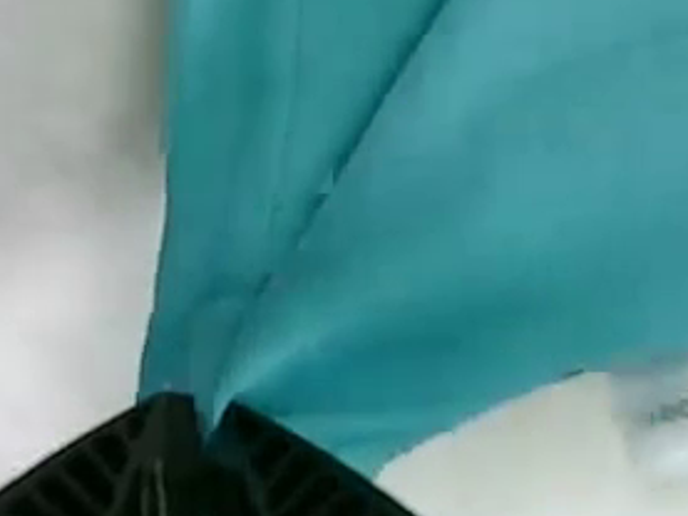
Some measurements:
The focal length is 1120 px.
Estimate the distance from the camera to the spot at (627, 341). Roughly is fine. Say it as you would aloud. Twenty-one centimetres.
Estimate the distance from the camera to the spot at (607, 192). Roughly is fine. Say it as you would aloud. Twenty-one centimetres.
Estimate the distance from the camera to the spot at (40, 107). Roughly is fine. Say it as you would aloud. Twenty-two centimetres.
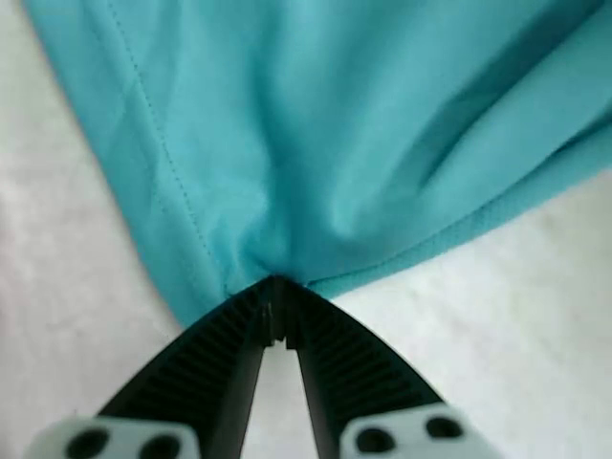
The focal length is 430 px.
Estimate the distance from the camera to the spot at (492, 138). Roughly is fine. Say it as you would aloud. Eleven centimetres.
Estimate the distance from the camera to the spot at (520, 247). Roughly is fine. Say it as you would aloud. Twelve centimetres.
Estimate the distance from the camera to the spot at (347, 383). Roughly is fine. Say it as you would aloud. Nine centimetres.
